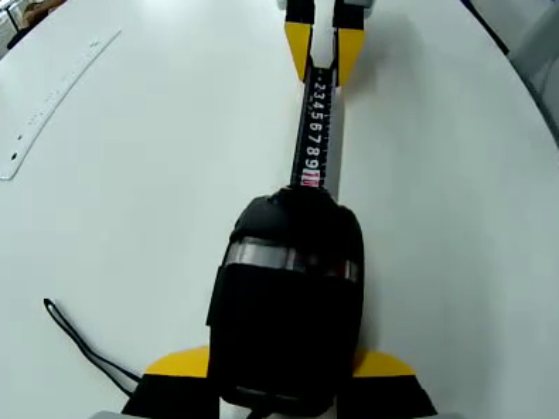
[INFO] point-to-point distance the black tape measure case near (286, 300)–the white power strip near (54, 99): 424 millimeters.
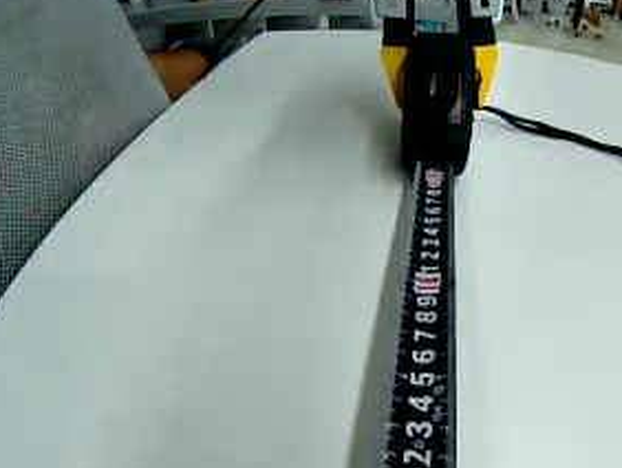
[INFO] point-to-point distance the point at (245, 224)–the point at (301, 396): 122 millimeters.
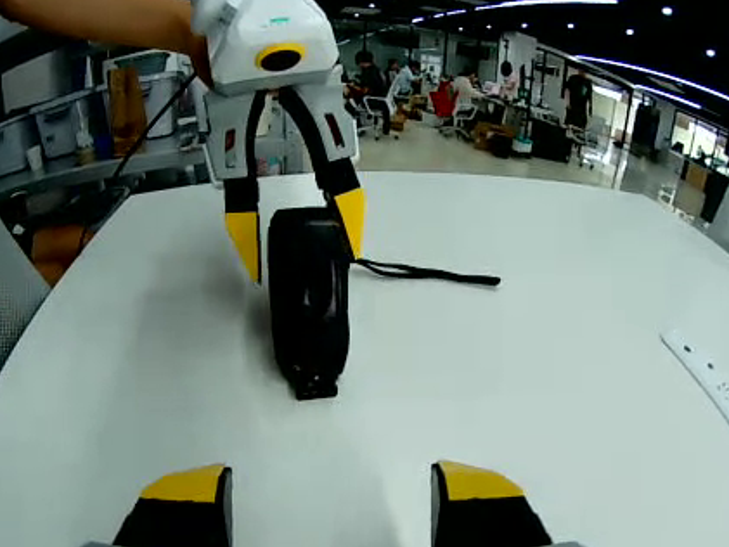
[INFO] point-to-point distance the tape measure near (305, 289)–the point at (499, 336): 149 millimeters.
